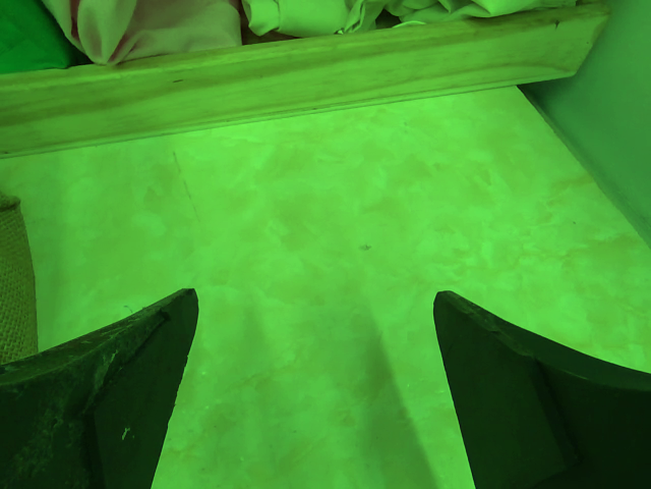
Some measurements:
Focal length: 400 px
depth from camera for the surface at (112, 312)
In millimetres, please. 215
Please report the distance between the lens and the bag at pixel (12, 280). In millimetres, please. 202
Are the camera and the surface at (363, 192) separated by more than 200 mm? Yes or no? yes
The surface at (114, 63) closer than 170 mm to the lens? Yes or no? no
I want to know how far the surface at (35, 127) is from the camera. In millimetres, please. 260
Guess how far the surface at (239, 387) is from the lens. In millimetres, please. 195
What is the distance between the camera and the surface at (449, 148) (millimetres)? 283
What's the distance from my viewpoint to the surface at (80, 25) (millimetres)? 220
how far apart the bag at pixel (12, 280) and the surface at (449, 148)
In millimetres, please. 276
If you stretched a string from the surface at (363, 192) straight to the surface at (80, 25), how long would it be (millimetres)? 188
